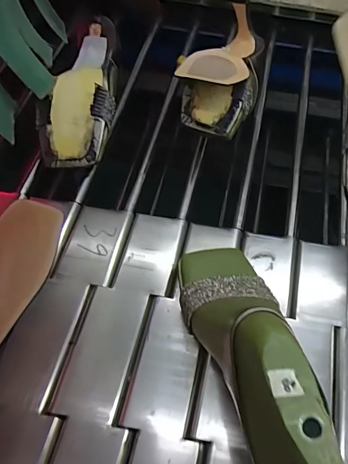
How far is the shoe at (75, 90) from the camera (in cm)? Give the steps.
Opposite edges: (95, 17), (94, 164)
Physical size across the view ~ 18.7 cm
Apparent size = sqrt((95 - 94)**2 + (164 - 17)**2) = 147 px
Focal length ~ 370 px
Depth = focal length * physical size / apparent size = 370 * 18.7 / 147 = 47.1 cm
